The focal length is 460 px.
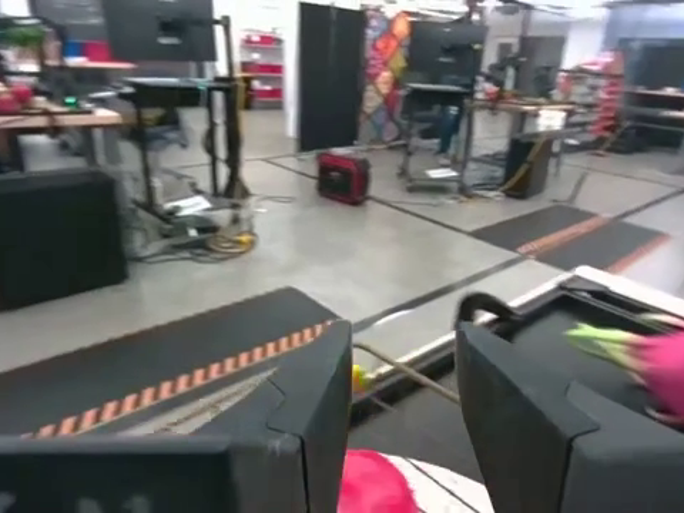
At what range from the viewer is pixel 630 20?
4.51 meters

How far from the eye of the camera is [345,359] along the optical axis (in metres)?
0.09

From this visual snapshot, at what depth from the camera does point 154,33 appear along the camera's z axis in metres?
2.67

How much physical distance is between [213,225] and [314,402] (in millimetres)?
3102

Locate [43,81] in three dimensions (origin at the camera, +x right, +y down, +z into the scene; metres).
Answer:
(-1.602, -0.937, 2.541)

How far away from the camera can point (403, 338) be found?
2.02 meters

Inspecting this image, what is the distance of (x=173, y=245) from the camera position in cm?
283.0

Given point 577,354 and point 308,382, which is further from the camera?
point 577,354

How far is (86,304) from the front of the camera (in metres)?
2.22

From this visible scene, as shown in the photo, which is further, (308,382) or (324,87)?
(324,87)

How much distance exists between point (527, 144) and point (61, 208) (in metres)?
3.44

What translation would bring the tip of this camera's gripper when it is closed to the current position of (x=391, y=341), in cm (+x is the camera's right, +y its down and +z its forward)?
(20.0, 34.9, 188.8)

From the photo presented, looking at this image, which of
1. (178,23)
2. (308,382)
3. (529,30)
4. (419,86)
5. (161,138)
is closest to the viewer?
(308,382)

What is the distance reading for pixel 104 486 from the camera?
37mm

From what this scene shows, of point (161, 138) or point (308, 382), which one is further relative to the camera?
point (161, 138)

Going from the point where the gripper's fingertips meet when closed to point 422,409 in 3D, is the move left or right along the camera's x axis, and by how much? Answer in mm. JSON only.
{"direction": "right", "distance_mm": 65}

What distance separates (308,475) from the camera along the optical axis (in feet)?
0.20

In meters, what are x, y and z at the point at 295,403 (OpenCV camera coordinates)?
(-0.007, 0.021, 0.067)

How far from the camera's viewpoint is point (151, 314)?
7.065 feet

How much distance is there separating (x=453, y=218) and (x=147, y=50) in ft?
7.63

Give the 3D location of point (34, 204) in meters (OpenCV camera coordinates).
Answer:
(-1.346, -0.227, 2.076)

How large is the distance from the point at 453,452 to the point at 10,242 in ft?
7.49

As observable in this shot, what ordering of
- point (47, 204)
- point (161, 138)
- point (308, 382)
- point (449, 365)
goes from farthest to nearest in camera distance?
point (161, 138)
point (47, 204)
point (449, 365)
point (308, 382)

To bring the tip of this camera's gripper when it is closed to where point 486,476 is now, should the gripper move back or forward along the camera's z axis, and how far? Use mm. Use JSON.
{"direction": "back", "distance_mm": 23}

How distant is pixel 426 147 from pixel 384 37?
1.16 m

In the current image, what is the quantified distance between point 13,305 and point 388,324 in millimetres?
1713

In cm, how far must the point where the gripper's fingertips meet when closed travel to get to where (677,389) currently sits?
46.3
